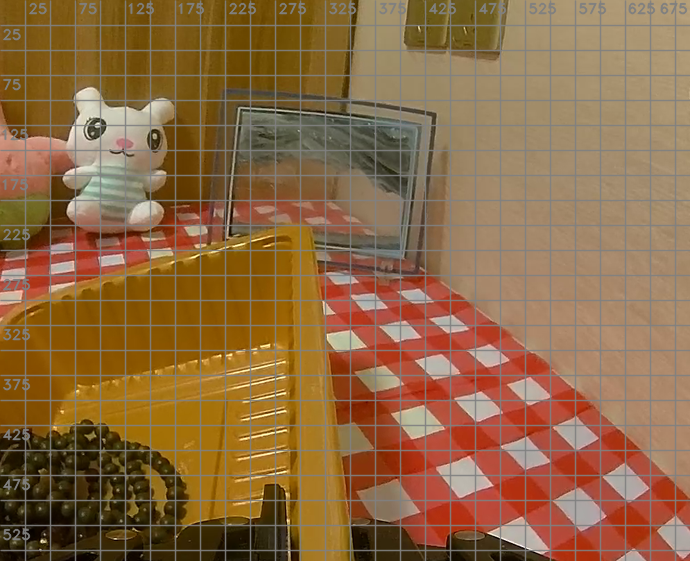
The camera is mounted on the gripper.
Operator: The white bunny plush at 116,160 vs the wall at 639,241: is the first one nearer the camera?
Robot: no
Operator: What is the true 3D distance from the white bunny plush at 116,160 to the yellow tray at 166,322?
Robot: 13.7 inches
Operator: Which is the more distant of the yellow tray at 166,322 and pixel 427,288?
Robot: pixel 427,288
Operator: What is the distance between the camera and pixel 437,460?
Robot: 11.9 inches
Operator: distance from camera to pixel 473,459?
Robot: 12.1 inches
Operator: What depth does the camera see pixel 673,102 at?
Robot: 11.8 inches
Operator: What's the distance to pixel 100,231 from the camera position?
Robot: 22.0 inches
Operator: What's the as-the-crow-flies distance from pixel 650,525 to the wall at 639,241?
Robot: 7.8 inches
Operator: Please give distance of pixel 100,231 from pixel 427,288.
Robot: 14.8 inches
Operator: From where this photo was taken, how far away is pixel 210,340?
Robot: 11.2 inches
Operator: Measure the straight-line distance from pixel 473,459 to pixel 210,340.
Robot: 7.0 inches
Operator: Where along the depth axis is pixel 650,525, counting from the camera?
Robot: 10.4 inches
